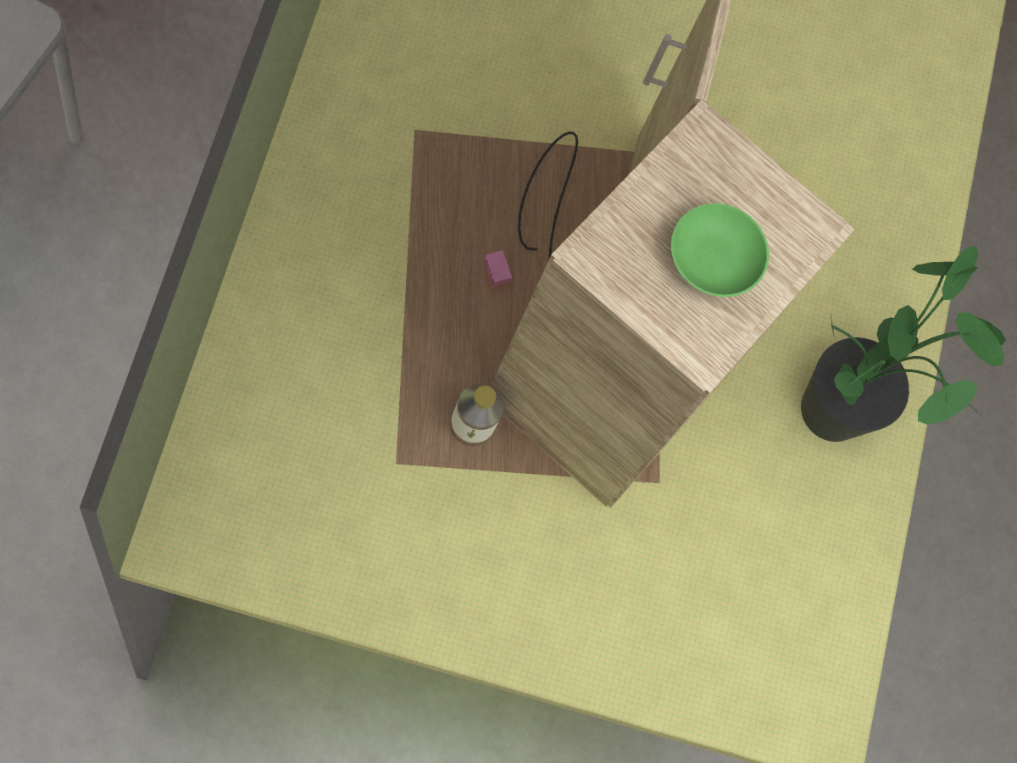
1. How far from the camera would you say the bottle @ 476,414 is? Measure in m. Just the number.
2.38
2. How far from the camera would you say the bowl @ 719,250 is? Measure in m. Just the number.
2.03
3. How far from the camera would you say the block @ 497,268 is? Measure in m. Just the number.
2.55
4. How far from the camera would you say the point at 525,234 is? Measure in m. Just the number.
2.60
